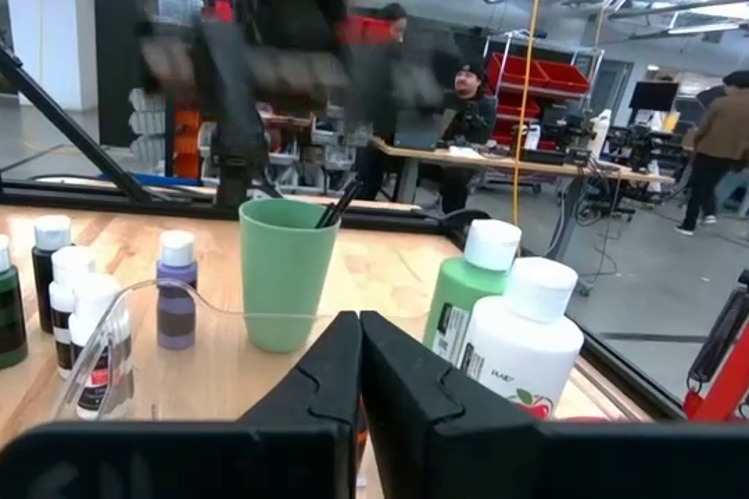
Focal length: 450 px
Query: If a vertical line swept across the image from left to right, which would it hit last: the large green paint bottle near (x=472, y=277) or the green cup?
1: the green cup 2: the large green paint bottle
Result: 2: the large green paint bottle
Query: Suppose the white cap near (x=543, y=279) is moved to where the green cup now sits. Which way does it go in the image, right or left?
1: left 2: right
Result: 1: left
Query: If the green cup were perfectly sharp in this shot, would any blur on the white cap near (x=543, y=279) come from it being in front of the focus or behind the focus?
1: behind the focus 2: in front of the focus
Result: 2: in front of the focus
